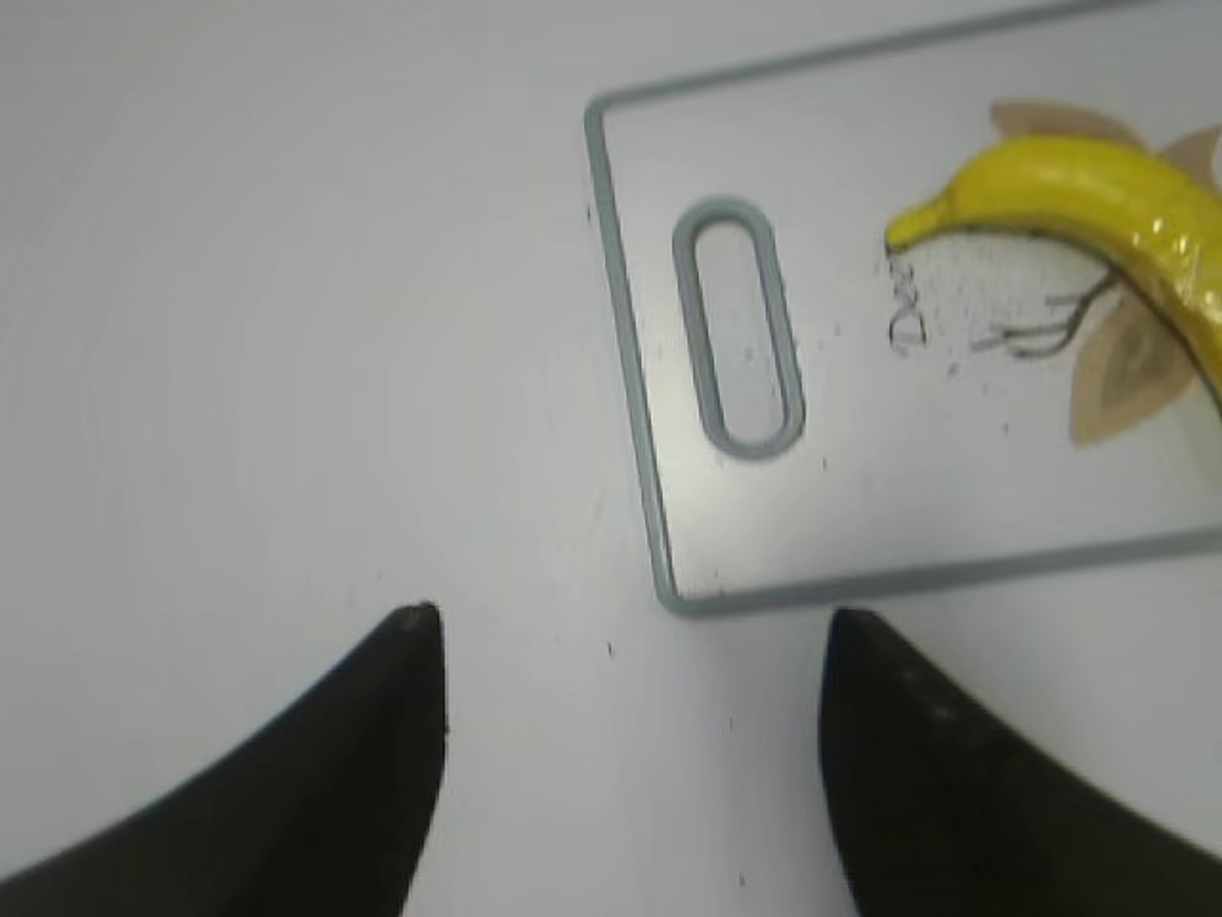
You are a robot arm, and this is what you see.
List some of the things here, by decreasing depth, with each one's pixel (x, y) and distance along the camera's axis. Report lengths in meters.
1. white cutting board: [944, 461]; 0.347 m
2. yellow banana: [1140, 213]; 0.319 m

